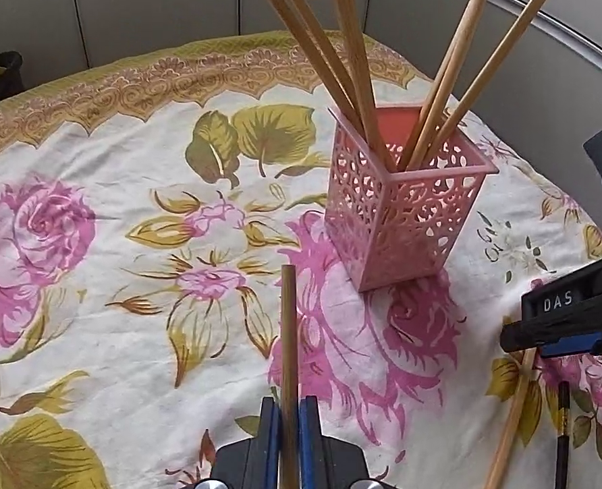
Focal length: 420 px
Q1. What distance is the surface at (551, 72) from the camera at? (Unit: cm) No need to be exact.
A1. 69cm

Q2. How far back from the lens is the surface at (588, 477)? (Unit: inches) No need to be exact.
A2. 8in

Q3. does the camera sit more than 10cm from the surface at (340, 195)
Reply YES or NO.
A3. YES

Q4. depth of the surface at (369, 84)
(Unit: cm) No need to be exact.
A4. 21cm

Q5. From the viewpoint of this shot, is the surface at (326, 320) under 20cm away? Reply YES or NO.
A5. NO

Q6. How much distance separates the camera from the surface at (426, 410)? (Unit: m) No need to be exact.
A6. 0.22m

